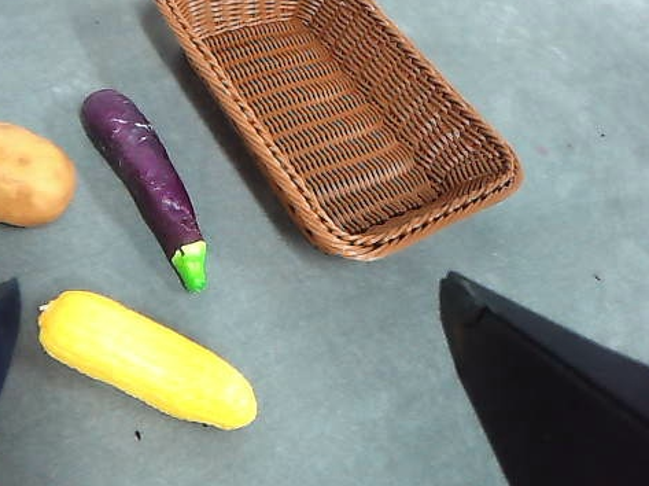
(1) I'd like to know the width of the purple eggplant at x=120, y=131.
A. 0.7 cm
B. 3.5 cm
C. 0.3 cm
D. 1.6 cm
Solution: B. 3.5 cm
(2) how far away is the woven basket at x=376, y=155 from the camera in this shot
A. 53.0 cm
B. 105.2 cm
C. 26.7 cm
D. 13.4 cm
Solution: A. 53.0 cm
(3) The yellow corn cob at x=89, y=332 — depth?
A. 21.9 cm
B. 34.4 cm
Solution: B. 34.4 cm
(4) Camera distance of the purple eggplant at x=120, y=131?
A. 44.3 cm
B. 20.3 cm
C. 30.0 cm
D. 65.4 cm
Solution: A. 44.3 cm
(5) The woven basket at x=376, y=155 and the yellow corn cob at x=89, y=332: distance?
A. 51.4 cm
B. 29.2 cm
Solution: B. 29.2 cm
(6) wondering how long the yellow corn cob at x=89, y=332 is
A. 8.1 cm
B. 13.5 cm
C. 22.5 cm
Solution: B. 13.5 cm
